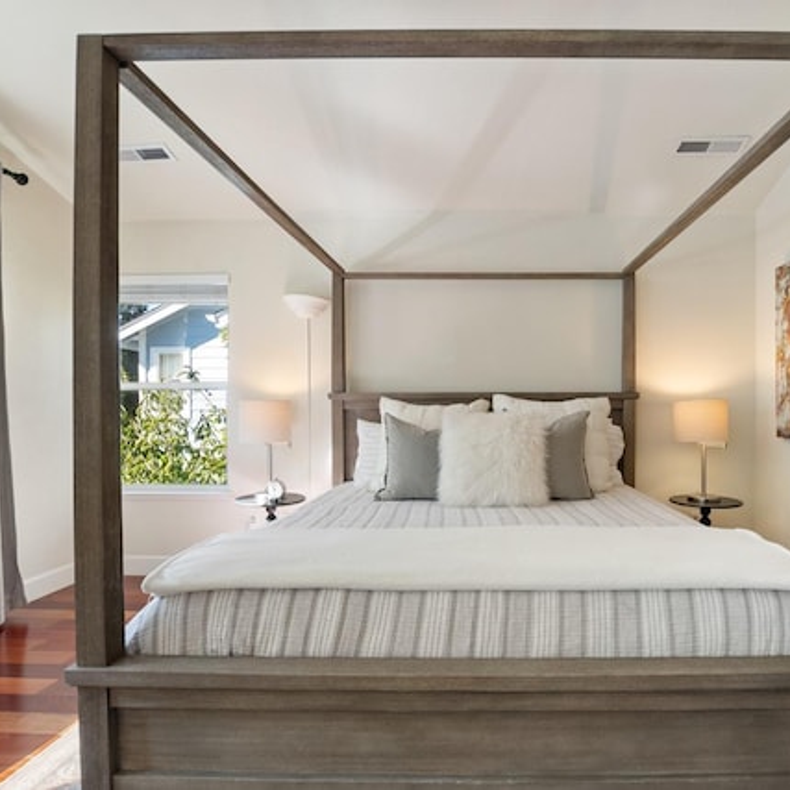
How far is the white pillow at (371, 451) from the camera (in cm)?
307.2
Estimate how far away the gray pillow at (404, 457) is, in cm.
263.5
